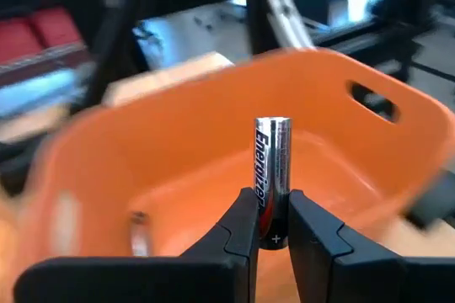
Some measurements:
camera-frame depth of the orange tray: 8.4 inches.
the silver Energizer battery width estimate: 0.5 inches.
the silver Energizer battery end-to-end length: 1.8 inches.
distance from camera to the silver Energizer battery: 3.7 inches.
